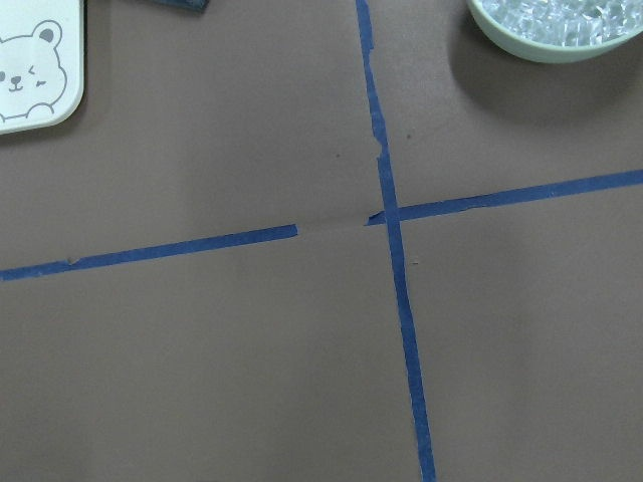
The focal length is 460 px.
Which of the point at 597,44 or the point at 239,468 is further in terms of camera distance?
the point at 239,468

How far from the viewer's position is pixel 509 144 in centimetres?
33.5

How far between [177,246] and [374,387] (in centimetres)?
18.6

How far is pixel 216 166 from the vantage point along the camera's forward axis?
372 millimetres

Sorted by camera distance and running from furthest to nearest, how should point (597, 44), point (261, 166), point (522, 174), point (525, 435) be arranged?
point (261, 166) > point (522, 174) > point (525, 435) > point (597, 44)

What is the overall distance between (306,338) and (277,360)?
0.090ft

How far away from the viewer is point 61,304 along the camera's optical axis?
381mm

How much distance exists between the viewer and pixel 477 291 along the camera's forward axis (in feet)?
1.071

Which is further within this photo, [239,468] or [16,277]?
[16,277]

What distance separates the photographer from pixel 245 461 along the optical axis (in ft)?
1.116

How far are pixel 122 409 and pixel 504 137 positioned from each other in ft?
1.165

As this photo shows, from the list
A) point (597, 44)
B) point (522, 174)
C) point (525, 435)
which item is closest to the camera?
point (597, 44)

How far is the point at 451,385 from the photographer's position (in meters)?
0.322

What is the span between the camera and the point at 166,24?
396 millimetres

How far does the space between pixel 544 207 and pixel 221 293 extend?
0.801ft

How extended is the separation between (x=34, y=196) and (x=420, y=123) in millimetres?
328

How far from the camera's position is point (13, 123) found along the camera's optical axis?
15.95 inches

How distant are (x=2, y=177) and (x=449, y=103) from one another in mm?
382

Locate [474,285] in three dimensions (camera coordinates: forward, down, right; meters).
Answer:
(0.327, 0.033, 0.107)

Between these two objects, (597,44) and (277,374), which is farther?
(277,374)

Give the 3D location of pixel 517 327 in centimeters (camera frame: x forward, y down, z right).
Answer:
(31.9, 6.1, 13.4)

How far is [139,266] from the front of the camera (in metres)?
0.373

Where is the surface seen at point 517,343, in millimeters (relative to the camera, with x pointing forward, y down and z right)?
(318, 72, 134)
